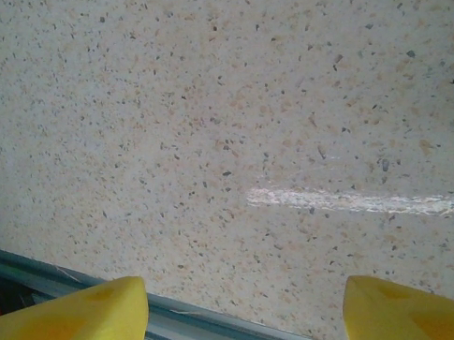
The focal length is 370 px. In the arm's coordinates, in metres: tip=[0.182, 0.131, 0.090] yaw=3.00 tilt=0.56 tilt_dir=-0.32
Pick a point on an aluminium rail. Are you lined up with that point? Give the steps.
Aluminium rail: at (219, 332)
Going straight down, the gripper lands at: (344, 179)
Offset right in the image ~ -0.077 m
Offset up in the image ~ -0.137 m
Image right, in the arm's axes = (cos(yaw), sin(yaw)) = (cos(3.00), sin(3.00)) = (-0.990, 0.141)
Image up, in the arm's axes = (-sin(yaw), cos(yaw)) = (-0.141, -0.990)
Move = offset right * image right + offset up * image up = -0.077 * (-0.990, 0.141) + (-0.137) * (-0.141, -0.990) = (0.096, 0.125) m
Goal = tip + move = (0.182, 0.131) + (0.096, 0.125) = (0.278, 0.256) m
Distance to move = sqrt(0.096**2 + 0.125**2) = 0.158 m
Lined up (within 0.02 m)? 0.158 >= 0.02, so no
